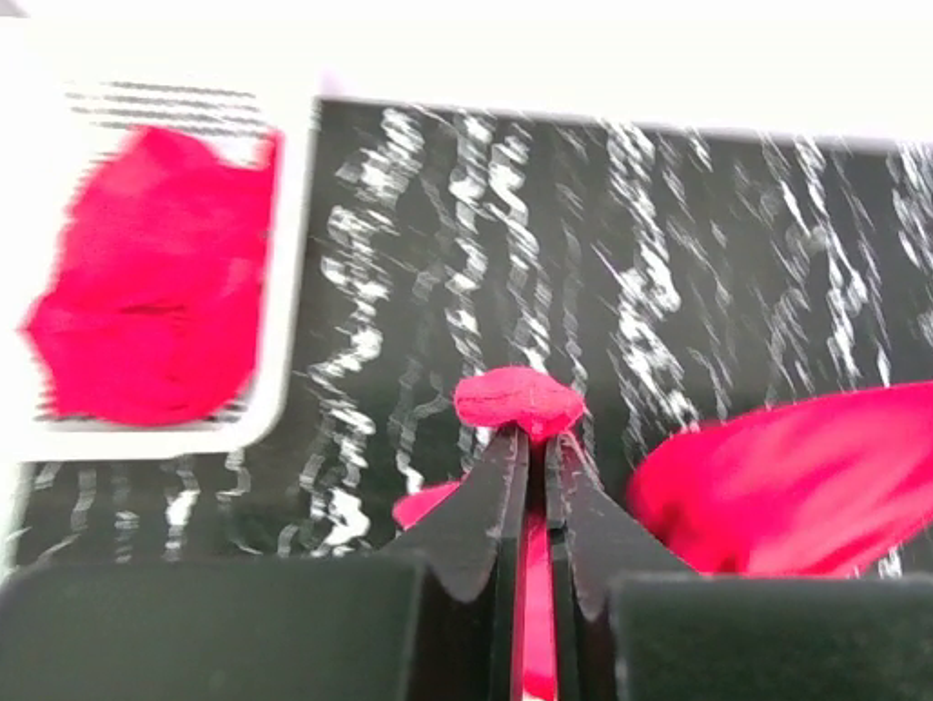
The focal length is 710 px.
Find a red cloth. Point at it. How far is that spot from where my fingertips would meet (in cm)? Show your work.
Where the fingertips would meet: at (539, 445), depth ≈ 14.9 cm
Red cloth: at (144, 327), depth ≈ 55.1 cm
Ahead = object depth − fingertip depth = 55.1 − 14.9 = 40.2 cm
Right of the fingertips ≈ -31.5 cm
Down from the fingertips ≈ -4.0 cm
Distance = √(ahead² + right² + down²) = √(40.2² + (-31.5)² + (-4.0)²) = 51.2 cm
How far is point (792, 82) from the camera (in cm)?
71.7
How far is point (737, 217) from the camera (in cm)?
74.4
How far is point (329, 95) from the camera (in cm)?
69.6
